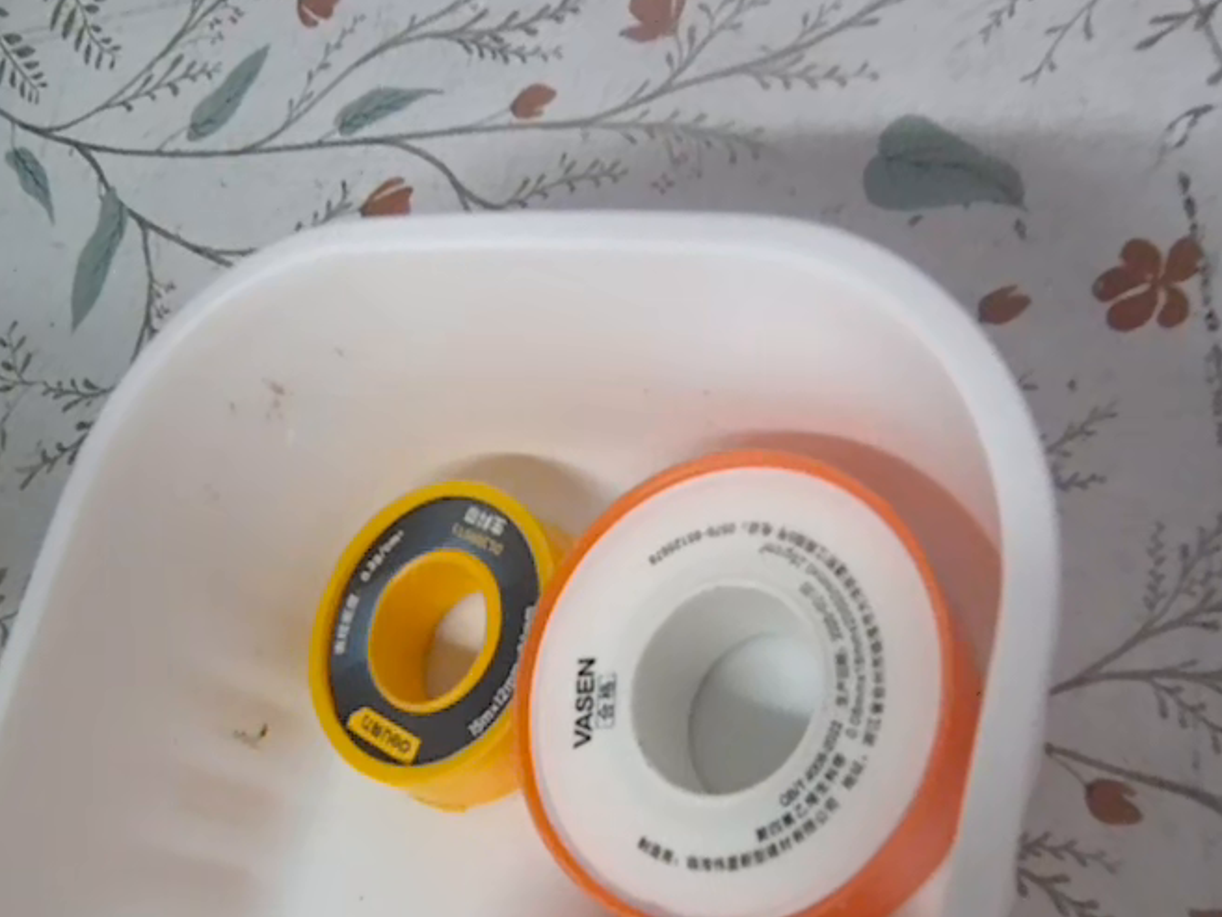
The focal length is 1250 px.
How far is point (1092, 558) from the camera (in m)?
0.199
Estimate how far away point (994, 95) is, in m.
0.230
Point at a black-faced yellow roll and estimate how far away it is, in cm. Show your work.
Pixel: (413, 705)
Edges: (401, 787), (458, 479)
Apparent span = sqrt((458 - 401)^2 + (787 - 479)^2) = 313 px
True span ≈ 5.4 cm
Depth = focal length * true span / apparent span = 1250 * 5.4 / 313 = 21.6 cm
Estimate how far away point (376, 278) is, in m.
0.203
